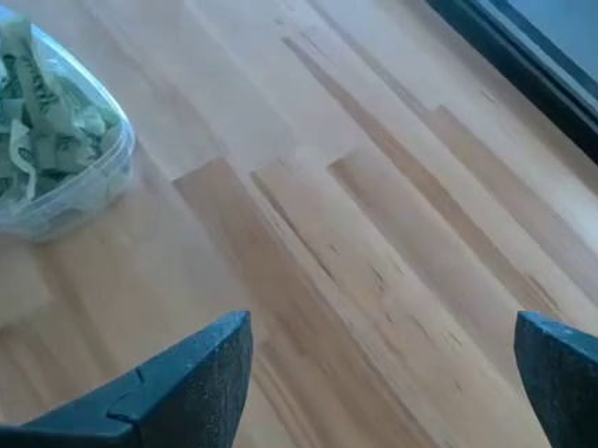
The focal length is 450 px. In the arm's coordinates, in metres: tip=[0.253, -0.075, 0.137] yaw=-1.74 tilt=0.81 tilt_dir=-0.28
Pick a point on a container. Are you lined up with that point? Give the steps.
Container: pixel (9, 118)
Where the gripper would land, going straight down: (335, 404)
Gap right in the picture ≈ -0.176 m
Gap up in the picture ≈ 0.130 m
Picture right, in the arm's axes = (cos(yaw), sin(yaw)) = (cos(-1.74), sin(-1.74)) = (-0.168, -0.986)
Picture up, in the arm's axes = (-sin(yaw), cos(yaw)) = (0.986, -0.168)
Move = gap right × picture right + gap up × picture up = -0.176 × (-0.168, -0.986) + 0.130 × (0.986, -0.168) = (0.158, 0.152) m
Target = tip + move = (0.253, -0.075) + (0.158, 0.152) = (0.411, 0.077) m
Length of the move = √(0.158² + 0.152²) = 0.219 m
Lined up (within 0.02 m)? 0.219 ≥ 0.02, so no
